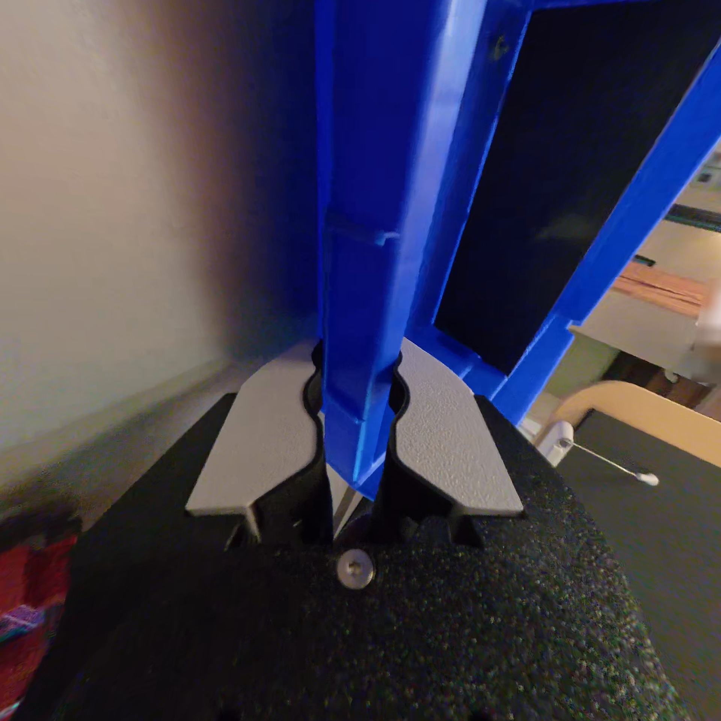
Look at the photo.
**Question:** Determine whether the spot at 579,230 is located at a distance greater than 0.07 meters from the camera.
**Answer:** Yes

